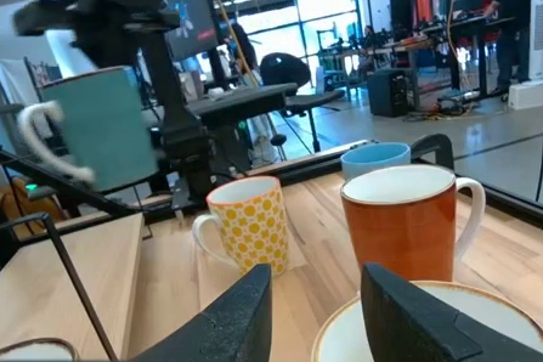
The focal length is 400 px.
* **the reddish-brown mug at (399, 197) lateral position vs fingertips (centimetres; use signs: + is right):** 8
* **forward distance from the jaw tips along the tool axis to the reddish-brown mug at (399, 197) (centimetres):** 20
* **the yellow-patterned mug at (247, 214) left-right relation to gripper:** left
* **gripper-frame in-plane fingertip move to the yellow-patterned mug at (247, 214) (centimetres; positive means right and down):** [-5, 10]
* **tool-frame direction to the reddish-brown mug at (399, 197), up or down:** down
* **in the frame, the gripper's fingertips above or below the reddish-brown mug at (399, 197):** below
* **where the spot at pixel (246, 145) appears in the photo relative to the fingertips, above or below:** above
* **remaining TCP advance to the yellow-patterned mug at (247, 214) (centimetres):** 30
